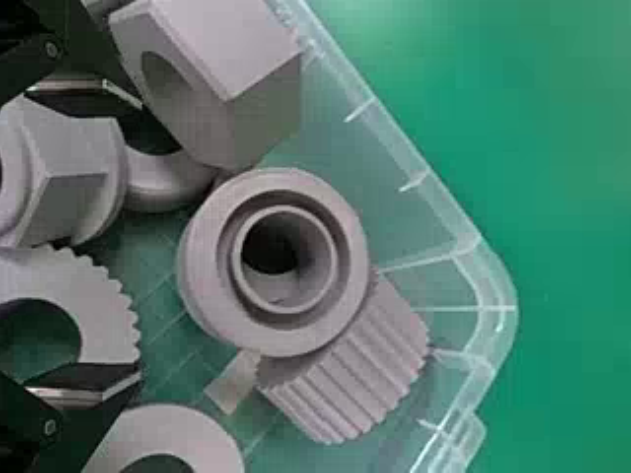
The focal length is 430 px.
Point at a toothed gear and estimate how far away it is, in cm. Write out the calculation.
Location: (336, 389)
Edges: (288, 415), (418, 319)
Size in the image = √((418 - 288)² + (415 - 319)²) = 162 px
Physical size ≈ 9.4 cm
Distance = focal length · physical size / size in the image = 430 · 9.4 / 162 = 25.0 cm
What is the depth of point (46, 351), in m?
0.253
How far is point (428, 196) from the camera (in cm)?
23.0
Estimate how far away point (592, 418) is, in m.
0.460
